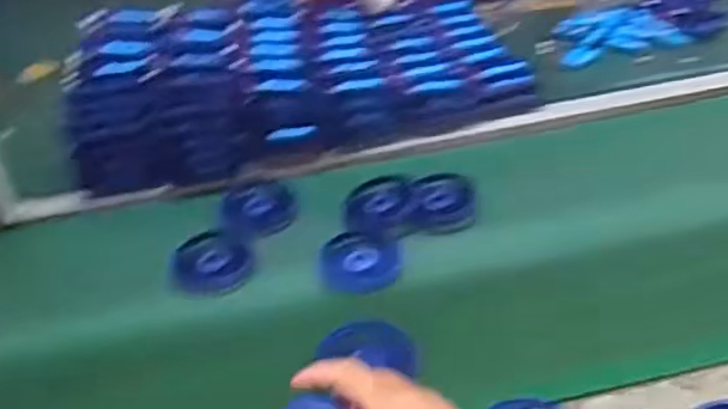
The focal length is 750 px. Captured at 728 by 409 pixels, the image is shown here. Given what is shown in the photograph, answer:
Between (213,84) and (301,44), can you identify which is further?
(301,44)

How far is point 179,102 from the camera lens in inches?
34.28

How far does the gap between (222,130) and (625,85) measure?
55.1 cm

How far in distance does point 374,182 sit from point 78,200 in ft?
1.086

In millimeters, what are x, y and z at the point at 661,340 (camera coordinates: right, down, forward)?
(278, 127, 705)

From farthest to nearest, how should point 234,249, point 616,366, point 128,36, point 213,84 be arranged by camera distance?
point 128,36 > point 213,84 > point 234,249 > point 616,366

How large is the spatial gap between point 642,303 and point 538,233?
0.396 feet

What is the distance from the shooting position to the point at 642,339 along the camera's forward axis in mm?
712

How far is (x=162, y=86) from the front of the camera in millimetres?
873

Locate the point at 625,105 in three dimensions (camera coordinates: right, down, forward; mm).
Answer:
(341, -129, 983)

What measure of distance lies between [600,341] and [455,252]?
165 mm

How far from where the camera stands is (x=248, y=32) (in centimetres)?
100.1

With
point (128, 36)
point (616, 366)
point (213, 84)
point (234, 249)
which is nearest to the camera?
point (616, 366)

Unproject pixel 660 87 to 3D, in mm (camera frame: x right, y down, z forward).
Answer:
(402, -158, 1023)

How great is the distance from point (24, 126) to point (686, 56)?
0.952 meters

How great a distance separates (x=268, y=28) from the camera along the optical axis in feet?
3.335

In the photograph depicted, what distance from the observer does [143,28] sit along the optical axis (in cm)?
99.3

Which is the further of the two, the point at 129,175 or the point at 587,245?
the point at 129,175

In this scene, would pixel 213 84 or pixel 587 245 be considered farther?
pixel 213 84

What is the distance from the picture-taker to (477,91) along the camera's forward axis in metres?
0.942

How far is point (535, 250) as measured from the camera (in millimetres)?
765

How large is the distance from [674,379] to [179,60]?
0.661 meters

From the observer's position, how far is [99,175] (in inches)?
33.16
